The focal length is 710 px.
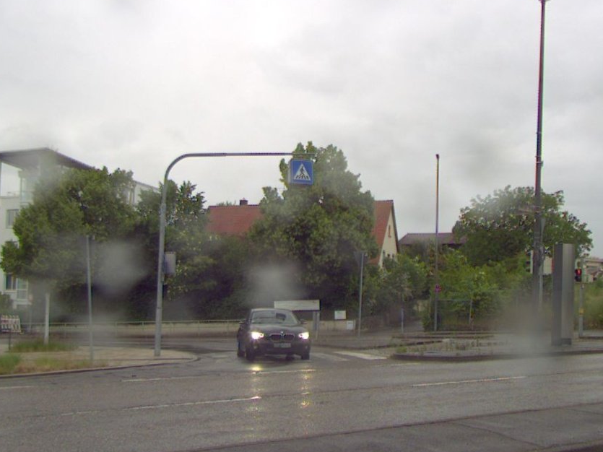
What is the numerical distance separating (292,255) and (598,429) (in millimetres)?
35950

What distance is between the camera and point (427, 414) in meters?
7.47

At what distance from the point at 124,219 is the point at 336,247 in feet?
48.3

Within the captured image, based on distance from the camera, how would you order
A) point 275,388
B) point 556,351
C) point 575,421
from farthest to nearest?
point 556,351 → point 275,388 → point 575,421

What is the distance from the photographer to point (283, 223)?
140 ft

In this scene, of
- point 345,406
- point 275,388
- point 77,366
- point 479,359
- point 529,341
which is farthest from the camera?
point 529,341

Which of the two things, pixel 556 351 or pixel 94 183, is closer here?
pixel 556 351

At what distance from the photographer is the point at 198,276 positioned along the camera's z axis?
47.1 meters

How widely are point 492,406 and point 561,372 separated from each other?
236 inches

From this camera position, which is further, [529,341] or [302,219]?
[302,219]

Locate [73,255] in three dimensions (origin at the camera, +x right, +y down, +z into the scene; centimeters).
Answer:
(-913, 113, 2777)

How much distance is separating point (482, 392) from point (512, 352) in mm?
7990

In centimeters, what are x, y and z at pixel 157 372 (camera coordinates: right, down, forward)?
(-270, 261, 1290)

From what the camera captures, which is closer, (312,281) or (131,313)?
(312,281)

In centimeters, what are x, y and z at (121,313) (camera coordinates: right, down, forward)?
(-1259, 585, 4860)

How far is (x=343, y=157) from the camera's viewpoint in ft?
149

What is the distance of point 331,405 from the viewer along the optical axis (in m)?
9.10

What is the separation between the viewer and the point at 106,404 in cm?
881

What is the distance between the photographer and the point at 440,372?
1308cm

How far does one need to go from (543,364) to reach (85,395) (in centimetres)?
974

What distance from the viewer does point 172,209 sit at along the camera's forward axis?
65.9 meters

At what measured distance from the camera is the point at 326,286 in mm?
45012

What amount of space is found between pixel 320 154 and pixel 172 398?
36.3 meters
